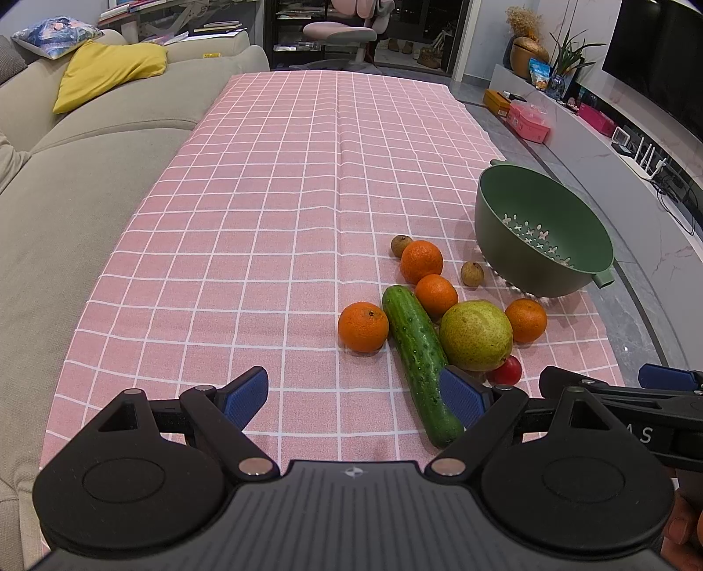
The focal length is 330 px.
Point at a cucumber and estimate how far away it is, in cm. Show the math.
Location: (421, 352)
Endpoints: (405, 371), (446, 357)
Span in pixels = sqrt((446 - 405)^2 + (371 - 357)^2) = 43 px
Actual span: about 3.6 cm
Distance = focal length * actual span / span in pixels = 330 * 3.6 / 43 = 27.6 cm
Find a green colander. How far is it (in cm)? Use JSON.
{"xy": [538, 234], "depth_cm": 42.9}
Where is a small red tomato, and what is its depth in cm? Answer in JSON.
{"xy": [509, 373], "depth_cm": 26.9}
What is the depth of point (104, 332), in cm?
26.8
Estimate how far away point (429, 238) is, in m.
0.398
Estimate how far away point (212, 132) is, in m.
0.538
